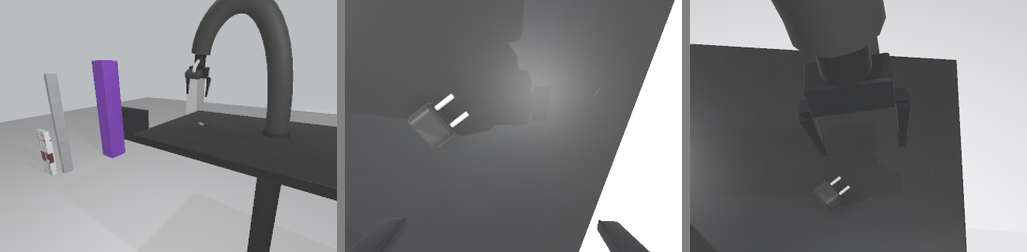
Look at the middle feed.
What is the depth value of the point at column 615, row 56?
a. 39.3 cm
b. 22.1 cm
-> b. 22.1 cm
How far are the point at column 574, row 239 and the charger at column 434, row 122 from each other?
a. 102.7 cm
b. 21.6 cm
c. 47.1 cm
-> b. 21.6 cm
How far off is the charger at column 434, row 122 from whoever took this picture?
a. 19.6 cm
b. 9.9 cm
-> a. 19.6 cm
